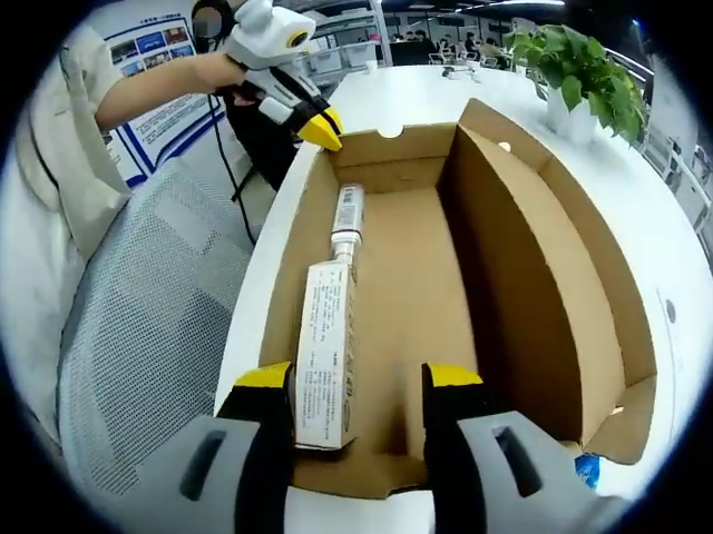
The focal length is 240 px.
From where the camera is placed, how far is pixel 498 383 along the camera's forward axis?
0.136 metres

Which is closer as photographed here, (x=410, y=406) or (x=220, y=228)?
(x=410, y=406)

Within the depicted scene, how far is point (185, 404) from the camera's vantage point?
0.570ft

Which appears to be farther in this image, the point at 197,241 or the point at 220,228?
the point at 220,228

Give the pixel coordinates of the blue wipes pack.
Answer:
[587, 467]

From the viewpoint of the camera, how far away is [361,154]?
24.3 cm

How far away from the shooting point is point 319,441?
0.092 meters

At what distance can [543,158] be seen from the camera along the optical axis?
218mm

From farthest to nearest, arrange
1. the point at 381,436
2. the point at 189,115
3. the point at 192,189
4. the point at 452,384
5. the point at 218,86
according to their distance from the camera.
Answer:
the point at 189,115 > the point at 192,189 > the point at 218,86 > the point at 381,436 > the point at 452,384

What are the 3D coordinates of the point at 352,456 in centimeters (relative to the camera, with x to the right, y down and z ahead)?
(-0.3, 14.2, 12.8)

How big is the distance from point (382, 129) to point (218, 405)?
1.689ft

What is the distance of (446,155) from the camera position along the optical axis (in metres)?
0.235

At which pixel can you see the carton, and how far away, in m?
(325, 350), 0.122 m

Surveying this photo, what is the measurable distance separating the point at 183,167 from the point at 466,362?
14.31 inches

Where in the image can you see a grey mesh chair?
(145, 334)

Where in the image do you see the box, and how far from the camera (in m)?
(401, 278), 0.209 m

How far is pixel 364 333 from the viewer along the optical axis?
0.187 m

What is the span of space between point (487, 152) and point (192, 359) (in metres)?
0.376

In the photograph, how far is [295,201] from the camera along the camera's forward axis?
1.054 feet

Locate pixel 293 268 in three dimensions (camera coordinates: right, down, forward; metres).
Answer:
(-0.042, 0.004, 0.151)

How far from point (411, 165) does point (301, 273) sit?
0.600 feet
